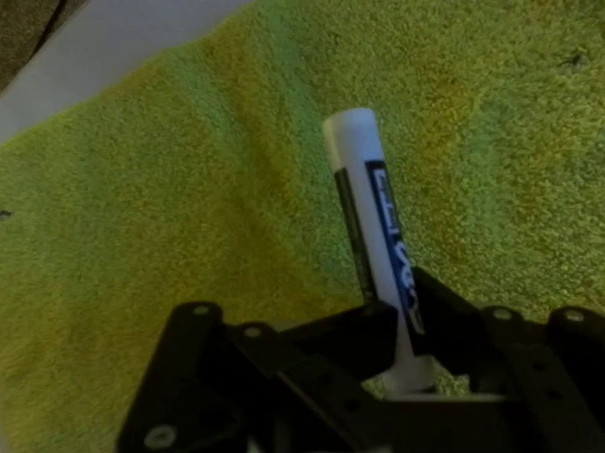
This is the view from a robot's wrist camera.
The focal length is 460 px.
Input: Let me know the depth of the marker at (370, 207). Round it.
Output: Approximately 15 cm.
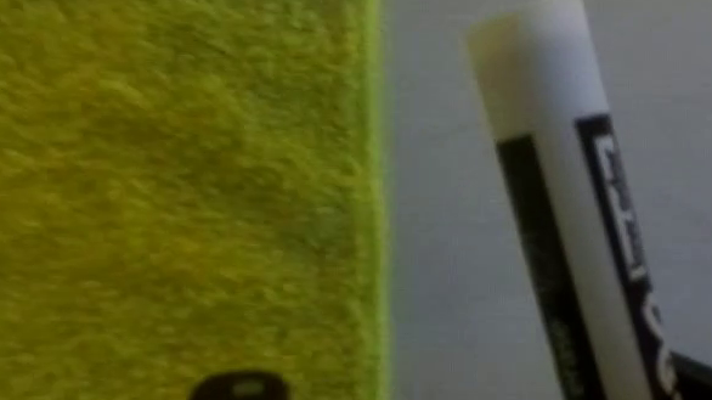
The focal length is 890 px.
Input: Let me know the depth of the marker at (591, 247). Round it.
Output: Approximately 13 cm.
